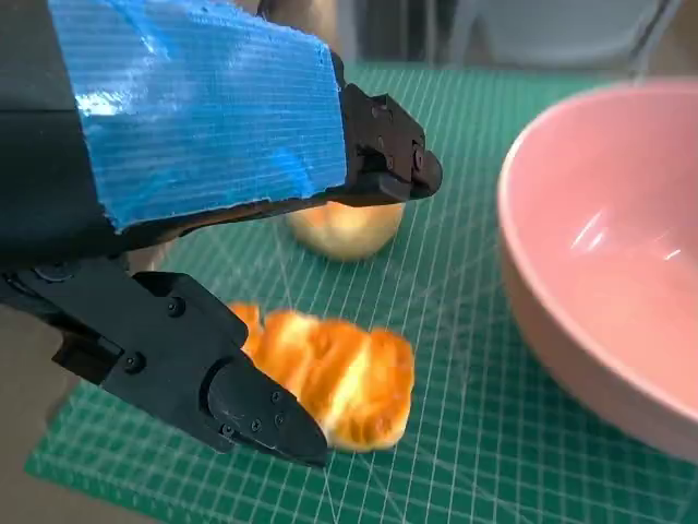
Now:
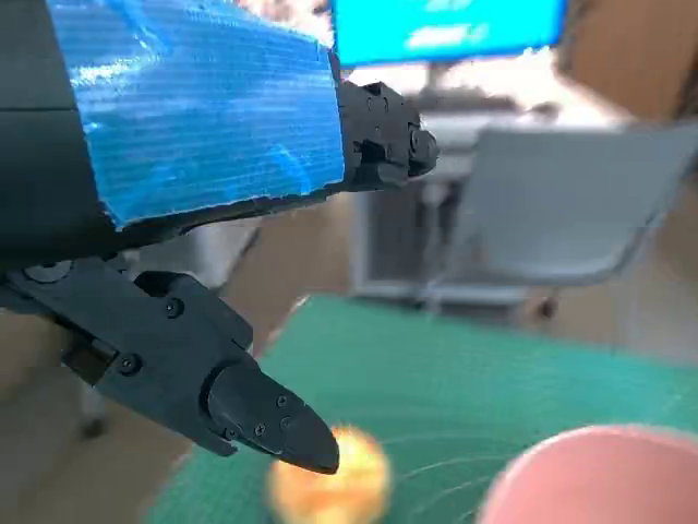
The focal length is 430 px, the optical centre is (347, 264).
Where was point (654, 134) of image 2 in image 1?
out of view
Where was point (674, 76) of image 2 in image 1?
out of view
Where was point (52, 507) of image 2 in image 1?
hidden
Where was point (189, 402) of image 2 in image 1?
on the gripper
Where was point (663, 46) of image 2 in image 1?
out of view
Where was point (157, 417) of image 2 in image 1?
on the gripper
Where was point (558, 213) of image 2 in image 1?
out of view
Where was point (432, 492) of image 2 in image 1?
[468, 201]
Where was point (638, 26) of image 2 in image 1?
out of view
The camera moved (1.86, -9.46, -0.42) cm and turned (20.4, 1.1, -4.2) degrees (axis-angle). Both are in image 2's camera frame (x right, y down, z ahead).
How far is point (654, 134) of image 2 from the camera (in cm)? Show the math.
Match in image 1: out of view, so can't triangulate
Depth by eye ≈ 72.5 cm
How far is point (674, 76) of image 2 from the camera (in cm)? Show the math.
Match in image 1: out of view, so can't triangulate
Depth by eye ≈ 205.6 cm
